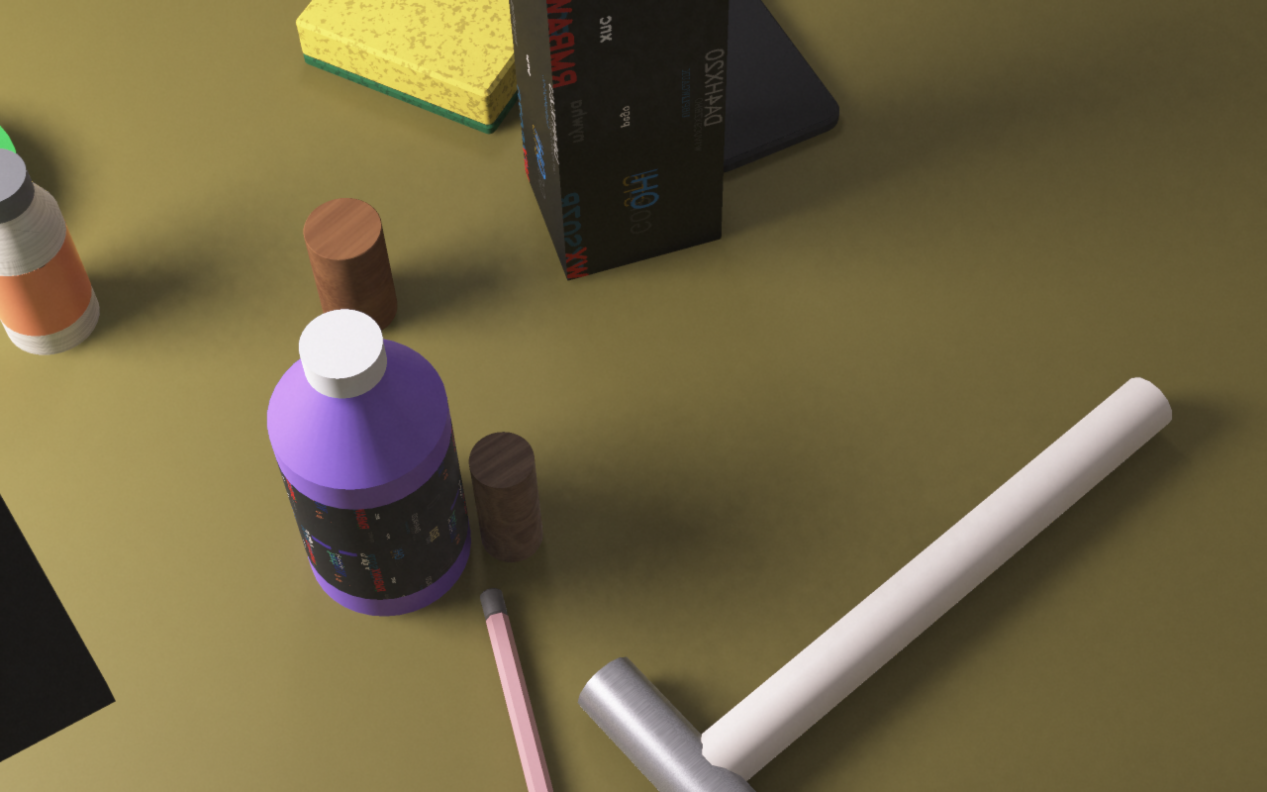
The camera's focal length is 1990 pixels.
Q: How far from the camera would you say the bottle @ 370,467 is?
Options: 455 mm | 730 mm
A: 730 mm
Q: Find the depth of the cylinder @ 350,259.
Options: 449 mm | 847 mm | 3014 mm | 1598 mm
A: 847 mm
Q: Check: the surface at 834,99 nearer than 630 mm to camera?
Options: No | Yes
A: No
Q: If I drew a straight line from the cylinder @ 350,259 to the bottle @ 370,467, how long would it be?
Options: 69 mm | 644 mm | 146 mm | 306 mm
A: 146 mm
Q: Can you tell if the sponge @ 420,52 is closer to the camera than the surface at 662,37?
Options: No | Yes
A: No
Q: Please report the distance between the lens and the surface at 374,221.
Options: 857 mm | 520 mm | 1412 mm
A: 857 mm
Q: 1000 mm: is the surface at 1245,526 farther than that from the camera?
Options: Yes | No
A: No
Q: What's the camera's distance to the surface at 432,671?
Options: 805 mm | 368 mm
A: 805 mm
